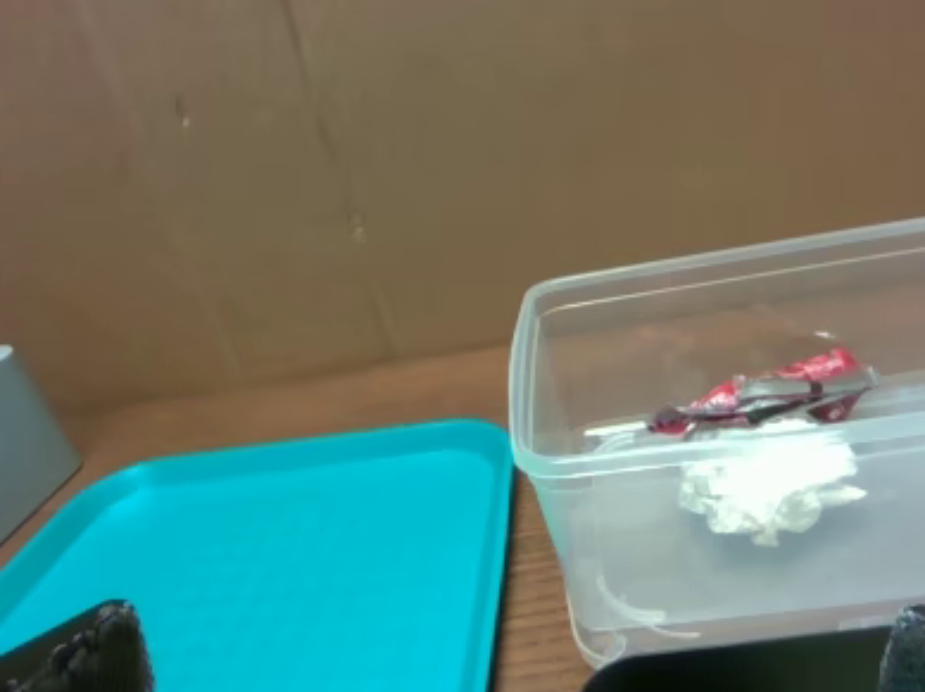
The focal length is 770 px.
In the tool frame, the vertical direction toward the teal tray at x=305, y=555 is down.
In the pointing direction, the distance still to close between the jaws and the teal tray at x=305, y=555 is 10.9 inches.
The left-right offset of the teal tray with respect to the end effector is 4.6 inches left.
